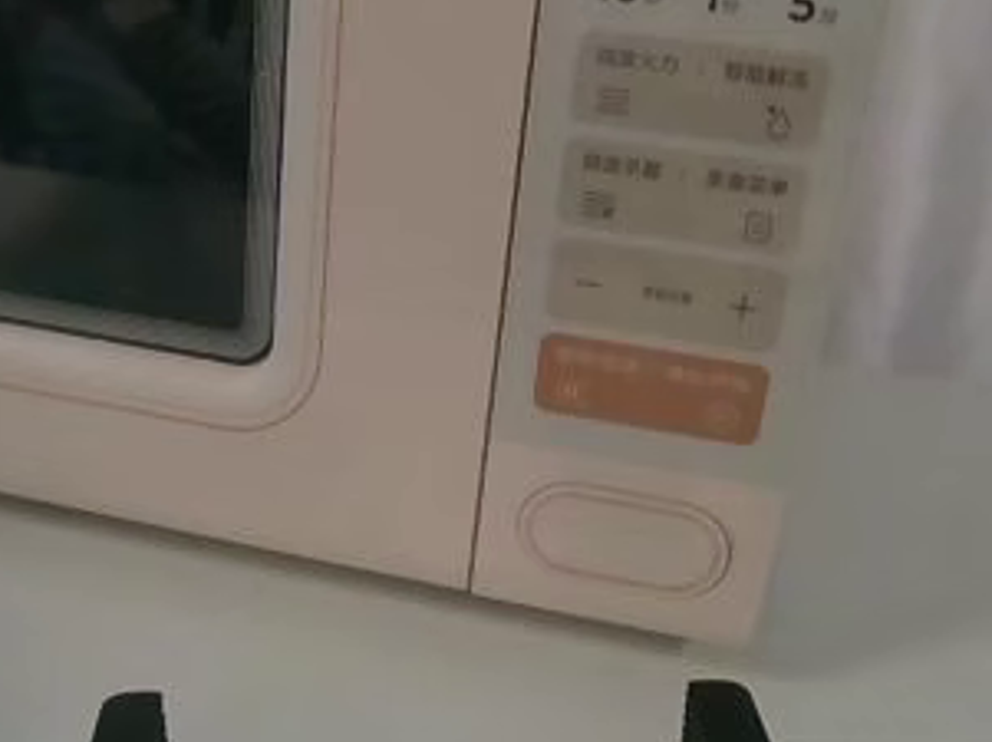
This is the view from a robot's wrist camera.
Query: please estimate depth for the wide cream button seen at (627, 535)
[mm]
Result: Approx. 354 mm.
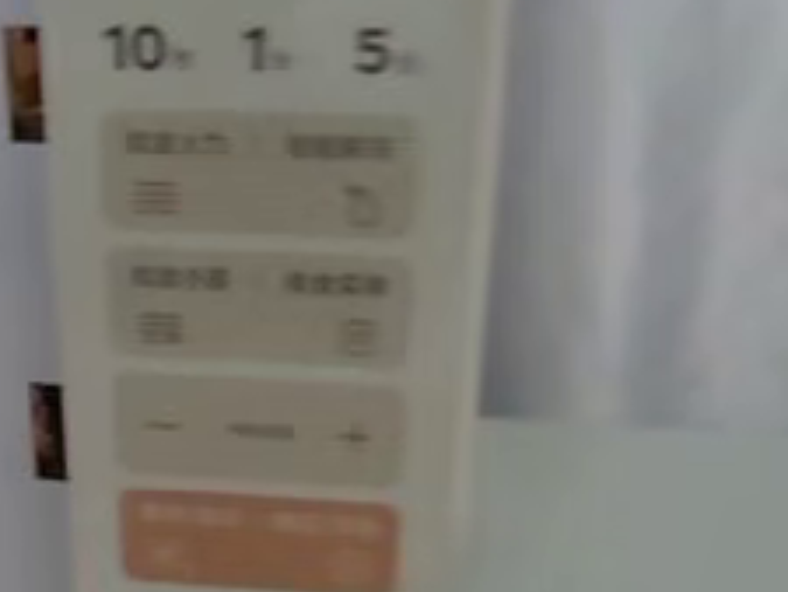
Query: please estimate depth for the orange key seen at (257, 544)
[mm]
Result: Approx. 289 mm.
